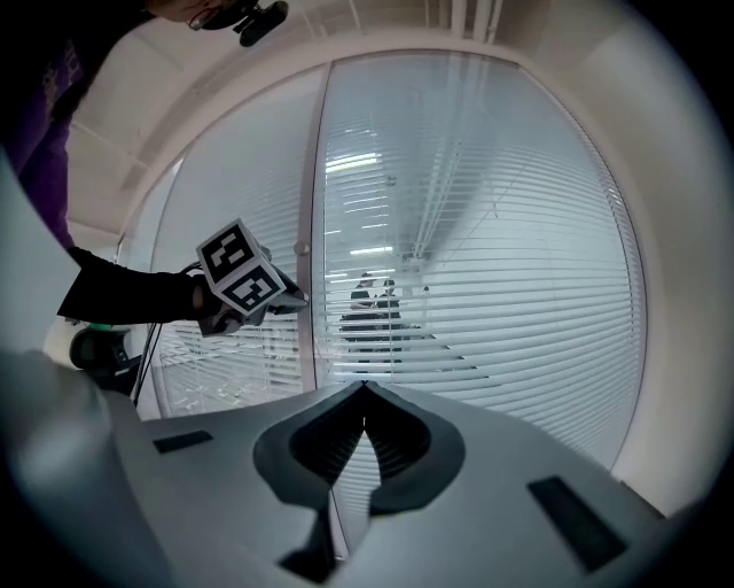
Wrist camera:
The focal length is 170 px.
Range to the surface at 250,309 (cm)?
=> 18.6
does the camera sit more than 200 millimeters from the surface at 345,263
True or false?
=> true
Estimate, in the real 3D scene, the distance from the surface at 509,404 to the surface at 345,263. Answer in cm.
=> 45.7
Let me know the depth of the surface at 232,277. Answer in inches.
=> 5.7
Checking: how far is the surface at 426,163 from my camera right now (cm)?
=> 34.0
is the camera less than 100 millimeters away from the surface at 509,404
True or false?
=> false
